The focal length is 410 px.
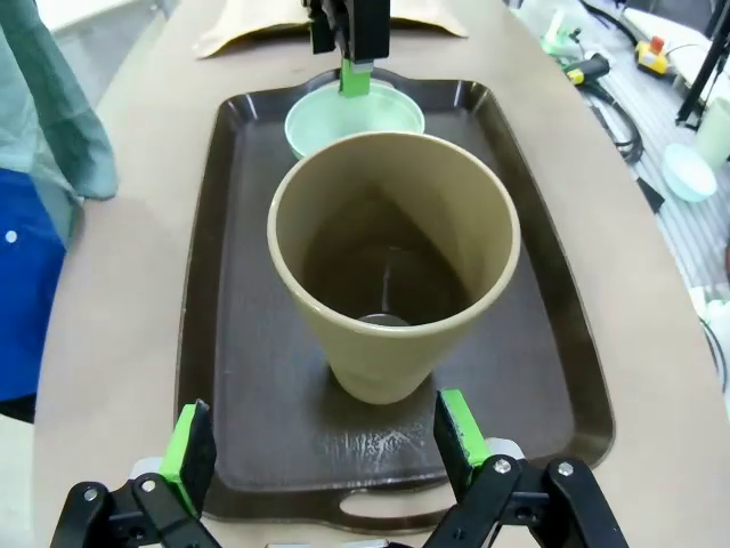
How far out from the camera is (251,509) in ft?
0.725

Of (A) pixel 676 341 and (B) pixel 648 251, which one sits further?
(B) pixel 648 251

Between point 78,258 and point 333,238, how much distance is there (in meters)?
0.281

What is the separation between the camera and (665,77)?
2.444 feet

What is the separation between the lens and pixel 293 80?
44.8 centimetres

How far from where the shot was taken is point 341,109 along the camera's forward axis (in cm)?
33.9

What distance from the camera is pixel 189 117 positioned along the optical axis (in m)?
0.421

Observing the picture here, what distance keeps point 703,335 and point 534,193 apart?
213 millimetres

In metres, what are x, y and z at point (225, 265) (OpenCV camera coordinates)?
(-0.105, -0.014, 0.320)

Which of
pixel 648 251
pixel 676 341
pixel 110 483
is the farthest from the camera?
pixel 648 251

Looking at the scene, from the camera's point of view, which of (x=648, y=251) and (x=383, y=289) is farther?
(x=648, y=251)

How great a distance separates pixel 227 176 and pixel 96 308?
0.168m

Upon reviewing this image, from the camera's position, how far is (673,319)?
293 millimetres

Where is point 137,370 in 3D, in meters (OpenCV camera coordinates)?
(-0.166, 0.066, 0.279)

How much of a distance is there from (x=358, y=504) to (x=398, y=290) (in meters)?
0.139

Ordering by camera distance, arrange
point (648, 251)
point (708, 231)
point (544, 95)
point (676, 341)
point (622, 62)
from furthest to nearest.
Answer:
point (622, 62) > point (708, 231) > point (544, 95) > point (648, 251) > point (676, 341)

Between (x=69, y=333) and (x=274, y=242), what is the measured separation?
27.5 centimetres

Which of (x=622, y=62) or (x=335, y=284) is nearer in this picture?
(x=335, y=284)

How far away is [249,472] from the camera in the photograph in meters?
0.243

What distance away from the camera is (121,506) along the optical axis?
0.281 feet

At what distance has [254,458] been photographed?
248mm

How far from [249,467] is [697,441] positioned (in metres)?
0.350

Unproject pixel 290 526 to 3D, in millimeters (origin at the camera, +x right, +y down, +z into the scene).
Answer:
(-42, 154, 228)
